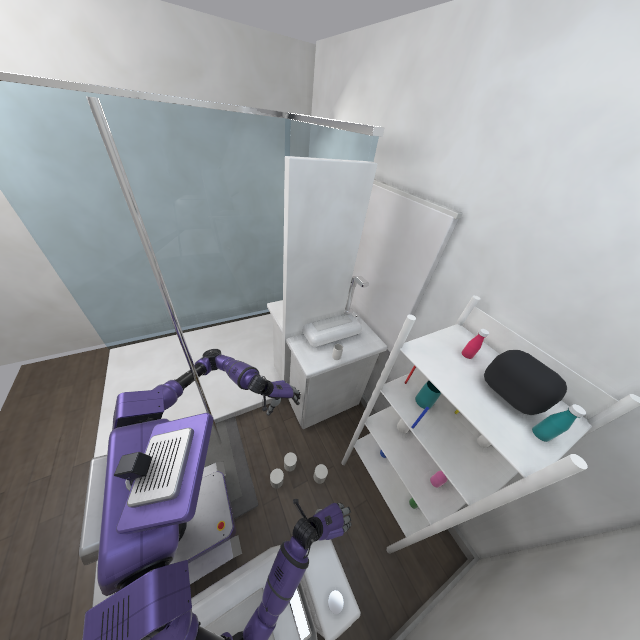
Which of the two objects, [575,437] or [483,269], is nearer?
[575,437]

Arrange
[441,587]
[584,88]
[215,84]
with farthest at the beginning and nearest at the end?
[215,84] > [441,587] > [584,88]

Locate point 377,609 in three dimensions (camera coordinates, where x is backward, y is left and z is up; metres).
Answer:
(-1.442, -0.346, -1.741)

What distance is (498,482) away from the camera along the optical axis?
1013 mm

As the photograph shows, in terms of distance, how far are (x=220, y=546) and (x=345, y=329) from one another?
157.0 cm

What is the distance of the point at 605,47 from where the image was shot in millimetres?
726

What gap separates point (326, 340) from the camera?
1.767 meters

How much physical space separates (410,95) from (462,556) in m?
2.930

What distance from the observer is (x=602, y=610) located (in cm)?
68.6

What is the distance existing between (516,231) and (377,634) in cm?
226.2

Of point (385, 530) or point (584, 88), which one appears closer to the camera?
point (584, 88)

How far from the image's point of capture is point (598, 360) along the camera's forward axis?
89.1 centimetres

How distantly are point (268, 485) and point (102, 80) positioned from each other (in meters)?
3.079

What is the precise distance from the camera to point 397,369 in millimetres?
1910

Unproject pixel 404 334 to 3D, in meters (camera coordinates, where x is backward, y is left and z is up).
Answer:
(-1.032, -0.364, -0.062)

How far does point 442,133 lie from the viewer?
3.937ft

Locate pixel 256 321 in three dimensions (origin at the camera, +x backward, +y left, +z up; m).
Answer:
(-3.123, 0.827, -0.020)

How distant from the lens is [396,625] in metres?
1.404

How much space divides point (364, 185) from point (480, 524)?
2.207 meters

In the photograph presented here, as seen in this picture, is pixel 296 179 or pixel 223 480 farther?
pixel 223 480

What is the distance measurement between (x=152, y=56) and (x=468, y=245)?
240.6 centimetres

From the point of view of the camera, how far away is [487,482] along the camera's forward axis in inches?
39.69

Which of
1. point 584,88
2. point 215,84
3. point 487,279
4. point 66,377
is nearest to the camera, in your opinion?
point 584,88
